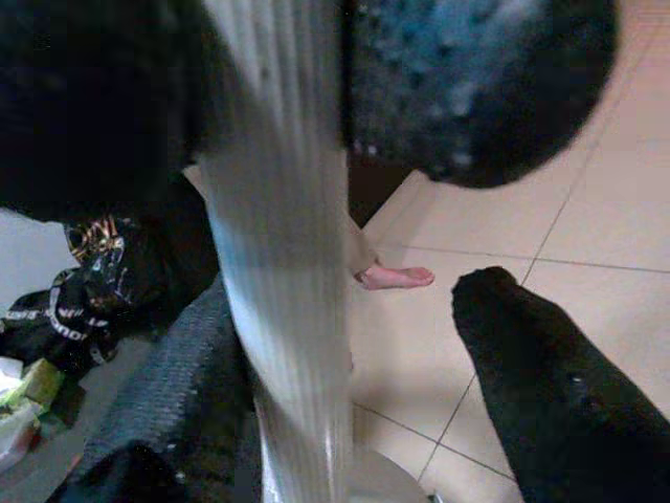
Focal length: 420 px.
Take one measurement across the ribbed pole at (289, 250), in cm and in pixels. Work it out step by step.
Actual span ≈ 1.9 cm
Edges: (218, 252), (342, 250)
Span in pixels = √((342 - 218)² + (252 - 250)²) = 124 px
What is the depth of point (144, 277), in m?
0.91
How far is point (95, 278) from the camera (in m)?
0.88
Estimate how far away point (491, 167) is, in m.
0.06
